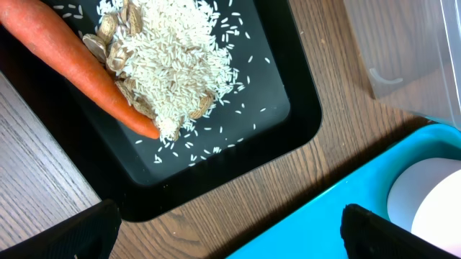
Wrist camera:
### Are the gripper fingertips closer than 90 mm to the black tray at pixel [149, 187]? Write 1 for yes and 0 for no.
0

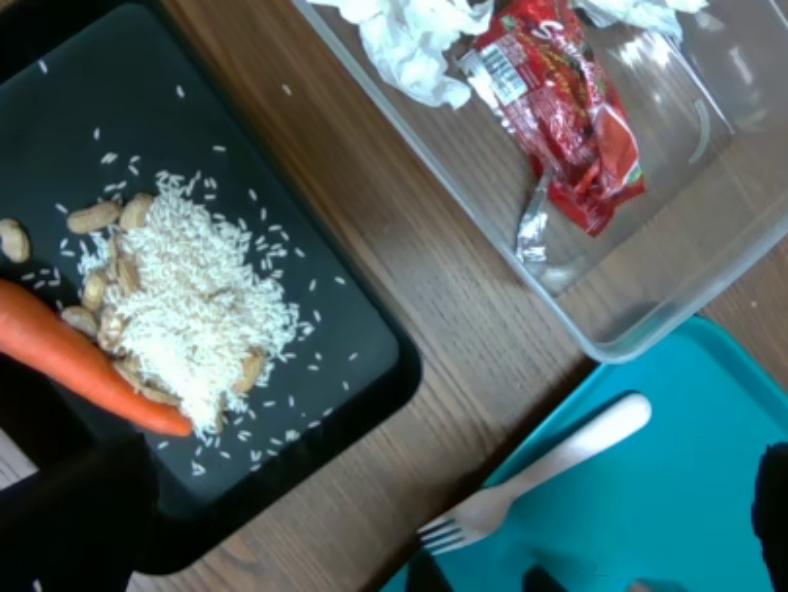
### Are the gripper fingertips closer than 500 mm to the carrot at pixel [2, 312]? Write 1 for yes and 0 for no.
1

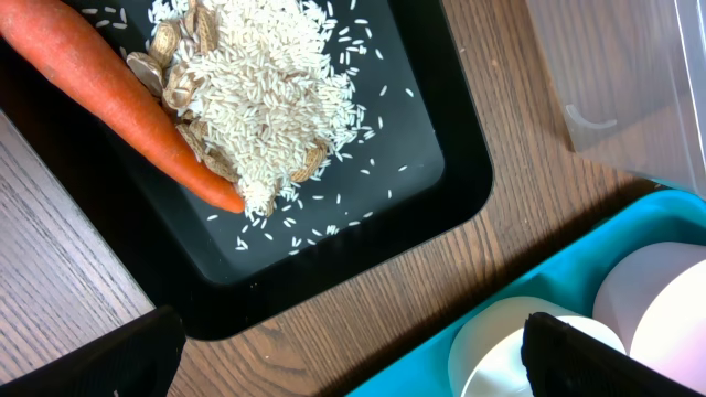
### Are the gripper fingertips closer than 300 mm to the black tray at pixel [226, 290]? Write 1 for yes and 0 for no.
1

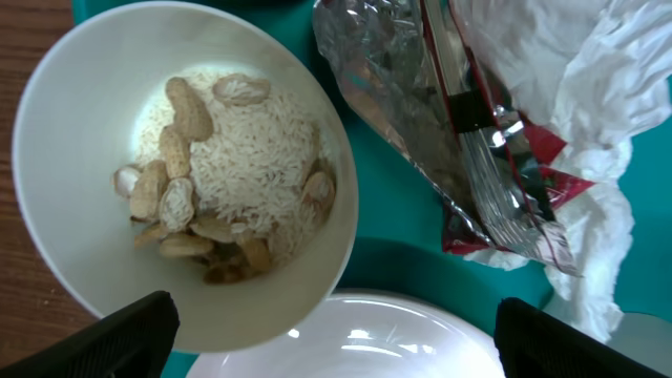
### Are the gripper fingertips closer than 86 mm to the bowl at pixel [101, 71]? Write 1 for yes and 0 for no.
0

